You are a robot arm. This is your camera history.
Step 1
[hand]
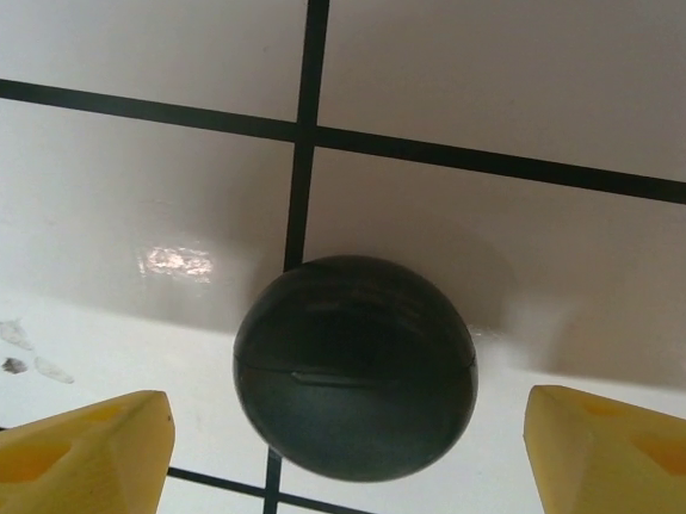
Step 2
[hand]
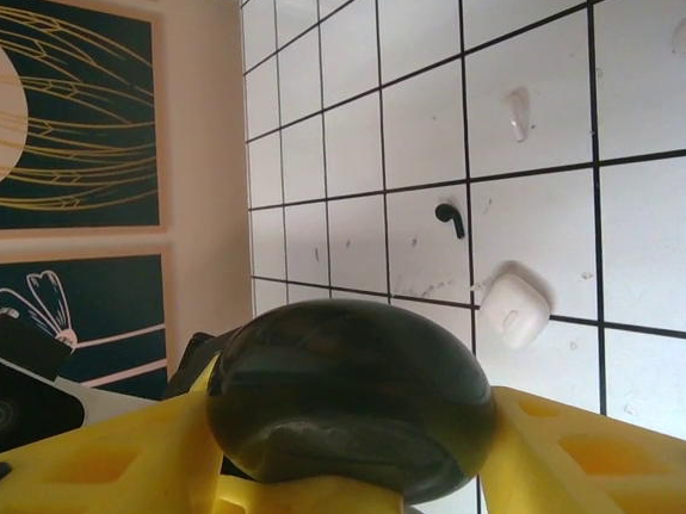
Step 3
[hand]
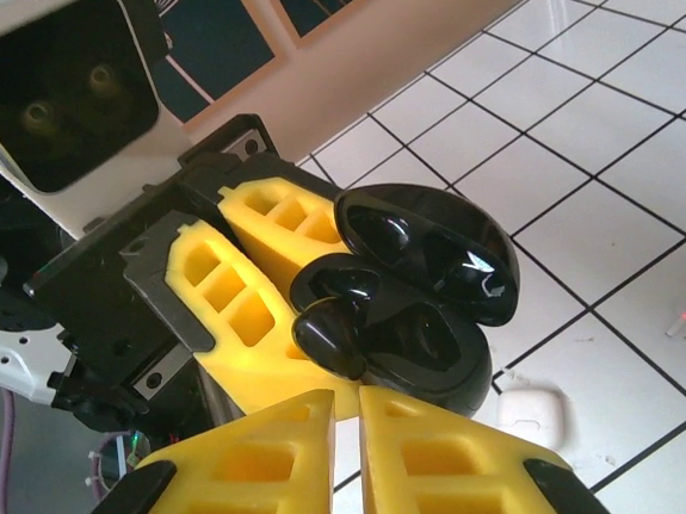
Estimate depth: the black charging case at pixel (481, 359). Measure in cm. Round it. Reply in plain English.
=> The camera depth at the black charging case at pixel (481, 359) is 9 cm.
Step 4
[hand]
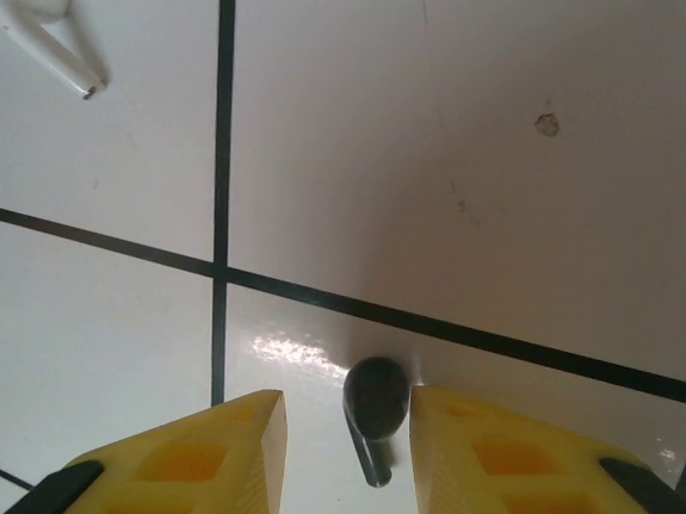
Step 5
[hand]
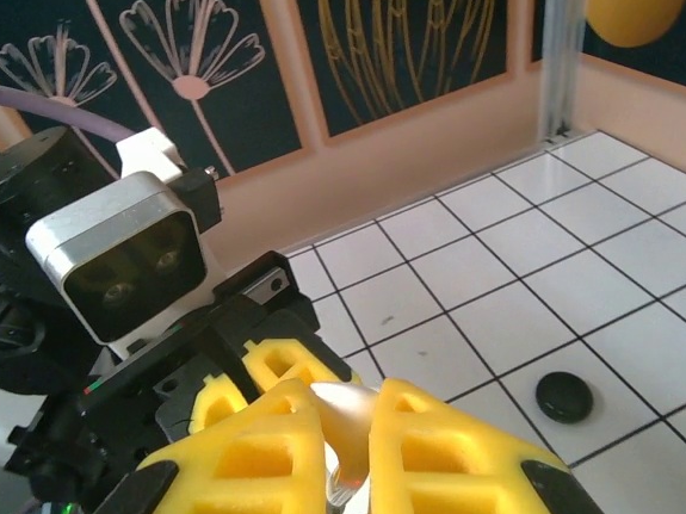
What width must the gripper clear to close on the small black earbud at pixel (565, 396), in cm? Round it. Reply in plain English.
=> To fit around the small black earbud at pixel (565, 396), the fingers should spread 5 cm.
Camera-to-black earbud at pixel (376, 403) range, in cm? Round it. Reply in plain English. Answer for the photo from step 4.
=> The camera depth at the black earbud at pixel (376, 403) is 9 cm.
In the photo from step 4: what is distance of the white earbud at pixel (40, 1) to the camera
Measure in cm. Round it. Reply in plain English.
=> Relative to the camera, the white earbud at pixel (40, 1) sits at a depth of 10 cm.
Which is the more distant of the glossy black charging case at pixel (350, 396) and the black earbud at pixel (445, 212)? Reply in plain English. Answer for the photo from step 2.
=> For the glossy black charging case at pixel (350, 396) versus the black earbud at pixel (445, 212), the deeper object is the black earbud.
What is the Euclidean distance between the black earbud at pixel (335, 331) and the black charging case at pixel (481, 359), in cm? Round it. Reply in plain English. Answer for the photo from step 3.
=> The black earbud at pixel (335, 331) and the black charging case at pixel (481, 359) are 3 cm apart.
